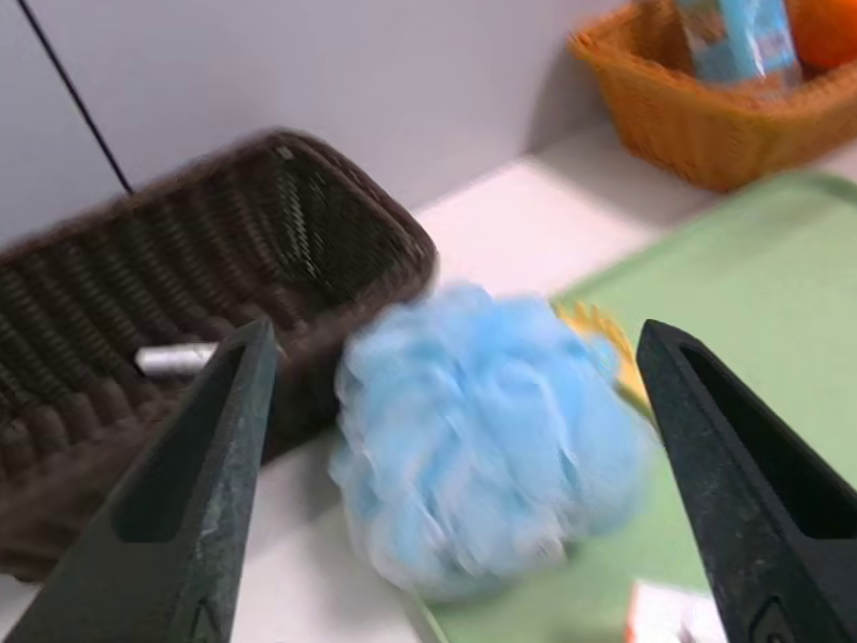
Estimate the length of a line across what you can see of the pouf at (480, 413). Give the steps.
Actual size ≈ 11.9 cm
Opposite edges: (439, 286), (533, 574)
Size in pixels = √((533 − 439)² + (574 − 286)²) = 303 px
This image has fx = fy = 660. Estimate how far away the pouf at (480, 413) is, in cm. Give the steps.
Depth = focal length × actual size ÷ size in pixels = 660 × 11.9 ÷ 303 = 25.9 cm
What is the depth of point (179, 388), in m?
0.413
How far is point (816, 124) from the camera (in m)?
0.397
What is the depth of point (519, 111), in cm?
50.7
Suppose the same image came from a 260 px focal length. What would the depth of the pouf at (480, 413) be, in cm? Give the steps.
Depth = focal length × actual size ÷ size in pixels = 260 × 11.9 ÷ 303 = 10.2 cm
